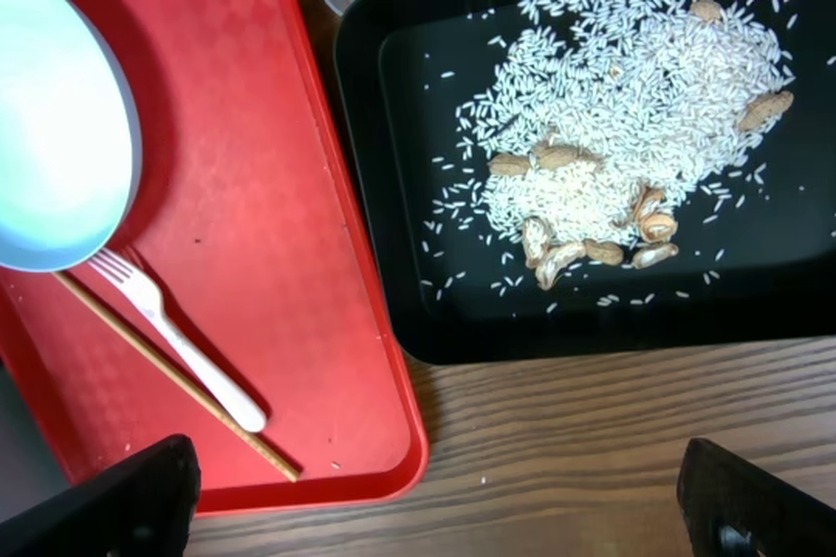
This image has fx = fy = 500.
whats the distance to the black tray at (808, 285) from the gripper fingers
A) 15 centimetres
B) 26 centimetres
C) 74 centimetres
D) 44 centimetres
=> B
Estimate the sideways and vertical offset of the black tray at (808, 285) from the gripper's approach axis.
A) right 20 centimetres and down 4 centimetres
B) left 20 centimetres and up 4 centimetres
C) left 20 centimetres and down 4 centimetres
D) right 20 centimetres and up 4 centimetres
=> A
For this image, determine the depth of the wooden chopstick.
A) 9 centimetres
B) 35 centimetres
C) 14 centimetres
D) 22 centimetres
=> B
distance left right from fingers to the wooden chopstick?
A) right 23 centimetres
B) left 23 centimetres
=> B
